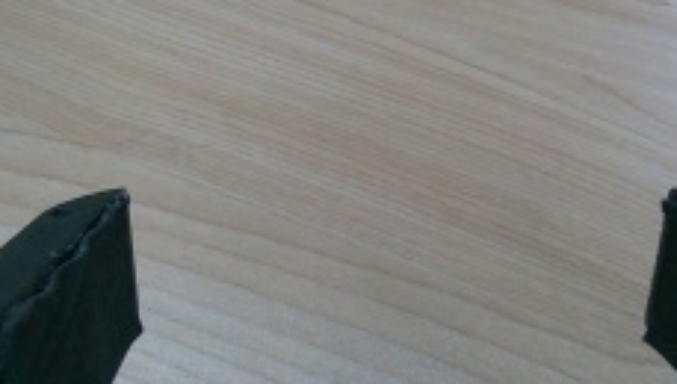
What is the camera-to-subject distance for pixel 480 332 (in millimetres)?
161

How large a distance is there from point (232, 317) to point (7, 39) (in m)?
0.128

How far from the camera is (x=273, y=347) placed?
0.508 ft

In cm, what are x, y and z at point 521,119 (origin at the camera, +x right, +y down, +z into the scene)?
(5.8, -2.3, 20.5)

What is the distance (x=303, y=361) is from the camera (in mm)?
153

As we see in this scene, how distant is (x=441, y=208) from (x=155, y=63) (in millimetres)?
104

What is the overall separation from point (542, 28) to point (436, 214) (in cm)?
9.6

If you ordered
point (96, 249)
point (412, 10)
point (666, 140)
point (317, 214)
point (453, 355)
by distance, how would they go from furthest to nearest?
point (412, 10), point (666, 140), point (317, 214), point (453, 355), point (96, 249)

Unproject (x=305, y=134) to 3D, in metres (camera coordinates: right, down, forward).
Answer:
(-0.010, -0.018, 0.195)

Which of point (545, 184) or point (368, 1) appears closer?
point (545, 184)

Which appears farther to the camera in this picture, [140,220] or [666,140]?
[666,140]

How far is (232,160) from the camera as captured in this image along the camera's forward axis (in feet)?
0.615

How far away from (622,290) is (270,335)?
93mm

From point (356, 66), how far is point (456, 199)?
6.0 centimetres

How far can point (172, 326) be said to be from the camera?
0.512 ft

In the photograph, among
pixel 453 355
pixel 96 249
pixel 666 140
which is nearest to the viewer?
pixel 96 249

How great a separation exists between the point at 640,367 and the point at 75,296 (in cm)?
13.7

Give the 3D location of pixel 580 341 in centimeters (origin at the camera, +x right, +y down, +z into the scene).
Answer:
(6.1, 3.7, 16.1)

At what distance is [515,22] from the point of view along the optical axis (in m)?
0.234

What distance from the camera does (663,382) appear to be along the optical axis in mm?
157

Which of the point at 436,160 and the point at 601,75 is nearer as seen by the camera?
the point at 436,160

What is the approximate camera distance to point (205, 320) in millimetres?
158

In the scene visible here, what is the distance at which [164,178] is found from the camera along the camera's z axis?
18.2cm
